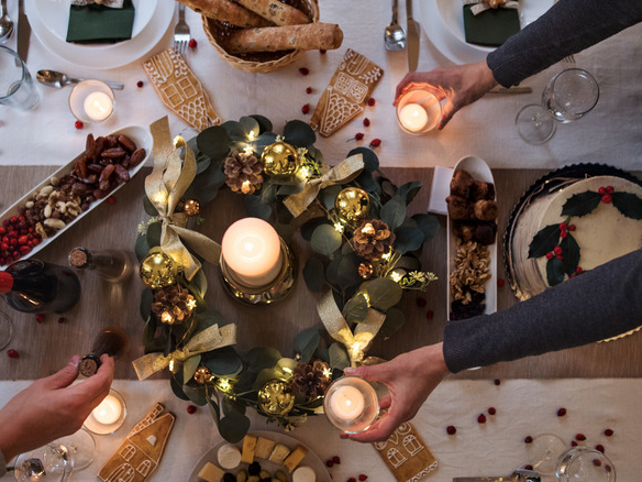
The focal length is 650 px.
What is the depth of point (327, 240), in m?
0.946
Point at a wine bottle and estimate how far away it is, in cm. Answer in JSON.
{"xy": [31, 286], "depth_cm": 99.5}
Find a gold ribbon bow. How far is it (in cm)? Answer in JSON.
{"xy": [168, 200], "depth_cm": 96.8}
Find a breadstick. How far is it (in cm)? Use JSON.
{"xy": [286, 39], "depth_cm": 101.6}
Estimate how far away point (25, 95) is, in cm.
114.2
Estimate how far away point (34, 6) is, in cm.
112.8
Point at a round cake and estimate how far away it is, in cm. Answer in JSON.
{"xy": [580, 230], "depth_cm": 98.4}
